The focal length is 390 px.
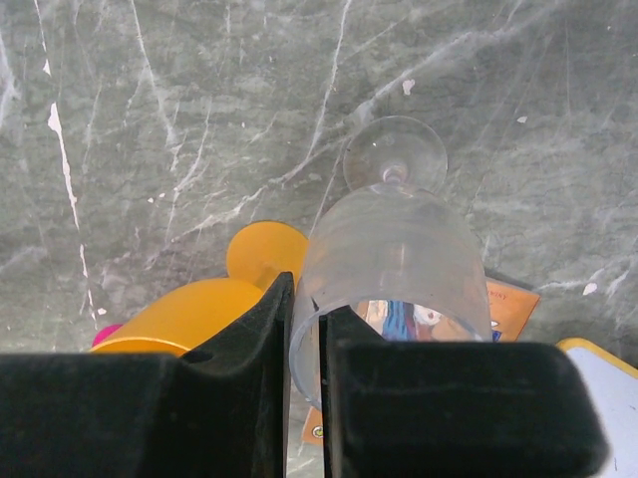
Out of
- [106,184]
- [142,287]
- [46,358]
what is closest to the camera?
[46,358]

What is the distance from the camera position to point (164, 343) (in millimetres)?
143

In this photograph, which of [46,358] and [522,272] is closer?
[46,358]

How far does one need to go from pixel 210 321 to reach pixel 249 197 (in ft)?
0.509

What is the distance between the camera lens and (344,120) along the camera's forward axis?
0.266 metres

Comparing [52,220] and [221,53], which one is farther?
[52,220]

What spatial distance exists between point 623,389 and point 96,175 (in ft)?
1.136

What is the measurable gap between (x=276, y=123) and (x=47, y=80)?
0.174m

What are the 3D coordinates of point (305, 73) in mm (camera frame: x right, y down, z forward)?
(-14, -108, 260)

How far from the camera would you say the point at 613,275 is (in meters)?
0.275

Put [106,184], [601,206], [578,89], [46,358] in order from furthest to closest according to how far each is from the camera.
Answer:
[106,184] > [601,206] > [578,89] > [46,358]

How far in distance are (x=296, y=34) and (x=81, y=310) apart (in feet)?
0.979

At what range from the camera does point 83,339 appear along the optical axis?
360 mm

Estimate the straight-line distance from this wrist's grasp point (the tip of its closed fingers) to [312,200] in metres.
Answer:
0.145

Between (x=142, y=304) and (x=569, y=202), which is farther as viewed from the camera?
(x=142, y=304)

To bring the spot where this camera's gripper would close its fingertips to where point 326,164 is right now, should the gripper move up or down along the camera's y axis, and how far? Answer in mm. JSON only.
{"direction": "up", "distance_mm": 67}

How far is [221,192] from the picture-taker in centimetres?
29.5

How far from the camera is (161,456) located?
0.030 m

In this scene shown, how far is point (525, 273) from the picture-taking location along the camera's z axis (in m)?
0.283

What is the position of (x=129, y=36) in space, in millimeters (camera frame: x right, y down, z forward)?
(-136, -138, 267)

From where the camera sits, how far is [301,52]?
0.839 feet

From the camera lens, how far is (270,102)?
0.269 meters

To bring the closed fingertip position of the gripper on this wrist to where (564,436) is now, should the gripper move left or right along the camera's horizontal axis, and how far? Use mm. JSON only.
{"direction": "right", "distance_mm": 21}

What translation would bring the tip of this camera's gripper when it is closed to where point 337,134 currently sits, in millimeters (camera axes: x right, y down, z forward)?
(11, -87, 120)

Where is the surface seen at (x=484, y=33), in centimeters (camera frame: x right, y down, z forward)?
(9.7, -12.5, 23.8)

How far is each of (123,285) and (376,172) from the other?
23.4 centimetres

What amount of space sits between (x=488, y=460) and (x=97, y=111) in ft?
1.096
